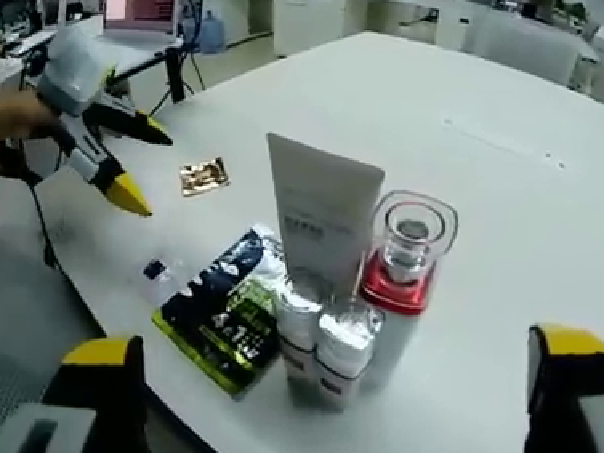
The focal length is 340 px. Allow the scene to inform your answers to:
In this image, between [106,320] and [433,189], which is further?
[433,189]

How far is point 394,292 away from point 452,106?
1.868ft

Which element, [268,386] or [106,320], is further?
[106,320]

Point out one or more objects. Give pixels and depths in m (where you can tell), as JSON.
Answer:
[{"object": "gold sachet", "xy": [205, 178], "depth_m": 0.441}, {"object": "dark sachet", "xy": [228, 308], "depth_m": 0.296}, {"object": "white tube", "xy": [321, 220], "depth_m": 0.165}, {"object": "red band", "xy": [396, 290]}]

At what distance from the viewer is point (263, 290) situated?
31.0 centimetres

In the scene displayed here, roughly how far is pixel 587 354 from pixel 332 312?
0.391 feet

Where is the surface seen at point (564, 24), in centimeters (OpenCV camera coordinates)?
(288.2, -216.3, 235.5)

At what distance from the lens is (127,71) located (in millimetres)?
464

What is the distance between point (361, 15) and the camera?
2451 mm

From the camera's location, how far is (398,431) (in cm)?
21.3

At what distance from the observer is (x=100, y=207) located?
0.403 metres

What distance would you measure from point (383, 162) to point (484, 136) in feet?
0.708

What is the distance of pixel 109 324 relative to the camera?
0.282 metres

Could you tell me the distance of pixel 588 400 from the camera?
51 millimetres

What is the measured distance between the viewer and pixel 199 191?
0.420m

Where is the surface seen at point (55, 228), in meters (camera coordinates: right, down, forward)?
(-0.342, 0.014, 0.374)

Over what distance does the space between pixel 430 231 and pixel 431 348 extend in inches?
6.51

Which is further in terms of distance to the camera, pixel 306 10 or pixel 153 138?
pixel 306 10
